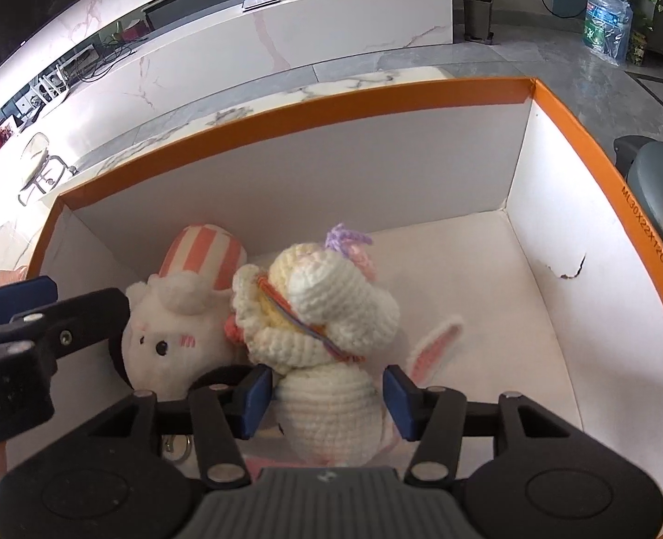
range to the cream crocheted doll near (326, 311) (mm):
125
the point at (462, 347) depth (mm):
190
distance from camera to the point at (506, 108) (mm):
157
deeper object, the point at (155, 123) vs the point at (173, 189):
point at (155, 123)
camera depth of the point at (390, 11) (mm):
1062
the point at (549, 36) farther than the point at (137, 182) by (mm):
1047
